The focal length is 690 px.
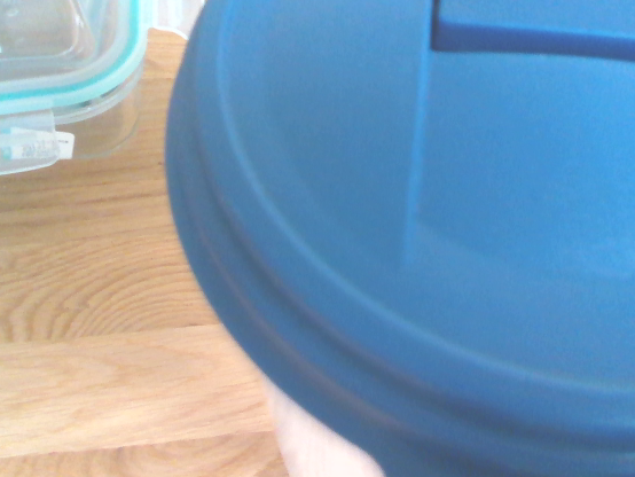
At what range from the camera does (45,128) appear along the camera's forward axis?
309 millimetres

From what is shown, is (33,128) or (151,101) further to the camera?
(151,101)

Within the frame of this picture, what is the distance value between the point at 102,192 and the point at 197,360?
0.11 m

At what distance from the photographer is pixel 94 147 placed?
35.9cm

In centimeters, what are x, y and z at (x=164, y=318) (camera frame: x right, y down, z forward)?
(-7.1, 3.7, 32.3)

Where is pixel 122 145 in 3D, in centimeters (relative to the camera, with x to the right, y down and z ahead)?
(-10.4, -5.0, 37.2)

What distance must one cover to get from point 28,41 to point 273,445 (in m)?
0.23

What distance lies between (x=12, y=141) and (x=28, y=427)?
12.3 cm

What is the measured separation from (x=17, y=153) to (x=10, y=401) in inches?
4.27

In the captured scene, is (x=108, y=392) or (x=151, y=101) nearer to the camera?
(x=108, y=392)

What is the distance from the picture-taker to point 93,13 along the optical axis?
1.105 ft

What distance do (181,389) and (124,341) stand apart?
1.41 inches

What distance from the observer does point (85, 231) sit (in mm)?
346

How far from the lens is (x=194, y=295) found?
0.33 meters

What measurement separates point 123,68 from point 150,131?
0.06 m

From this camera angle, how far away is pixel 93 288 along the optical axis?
33.0 centimetres

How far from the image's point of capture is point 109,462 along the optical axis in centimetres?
29.1

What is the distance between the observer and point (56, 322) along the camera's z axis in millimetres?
321

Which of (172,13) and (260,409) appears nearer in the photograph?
(260,409)

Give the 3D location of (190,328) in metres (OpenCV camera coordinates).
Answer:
(-0.058, 0.041, 0.321)

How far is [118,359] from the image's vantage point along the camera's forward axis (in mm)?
313
